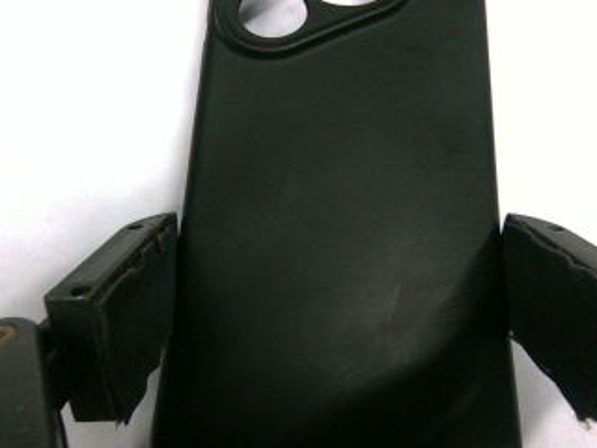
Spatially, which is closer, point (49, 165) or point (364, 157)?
point (364, 157)

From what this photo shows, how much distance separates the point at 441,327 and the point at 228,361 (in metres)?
0.045

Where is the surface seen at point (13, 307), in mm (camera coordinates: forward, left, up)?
(117, 82, -24)

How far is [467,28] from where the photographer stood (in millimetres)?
106

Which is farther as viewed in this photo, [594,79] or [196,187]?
[594,79]

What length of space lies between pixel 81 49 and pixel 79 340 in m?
0.114

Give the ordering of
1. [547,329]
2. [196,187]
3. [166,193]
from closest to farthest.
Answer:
[547,329] < [196,187] < [166,193]

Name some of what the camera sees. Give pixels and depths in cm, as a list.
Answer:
- black phone case (338, 232): 8.8 cm

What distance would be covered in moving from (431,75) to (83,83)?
11.0 cm

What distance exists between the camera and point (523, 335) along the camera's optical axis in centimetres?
8.1

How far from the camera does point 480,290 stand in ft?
0.282

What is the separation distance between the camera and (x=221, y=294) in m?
0.088

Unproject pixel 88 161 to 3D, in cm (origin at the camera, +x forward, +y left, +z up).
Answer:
(12.7, 6.6, 2.0)

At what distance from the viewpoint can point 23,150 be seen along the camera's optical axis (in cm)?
12.8

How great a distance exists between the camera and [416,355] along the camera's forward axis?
8.5cm

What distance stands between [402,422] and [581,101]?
0.120 metres

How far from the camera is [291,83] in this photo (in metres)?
0.099

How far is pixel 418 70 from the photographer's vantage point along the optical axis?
0.102 m
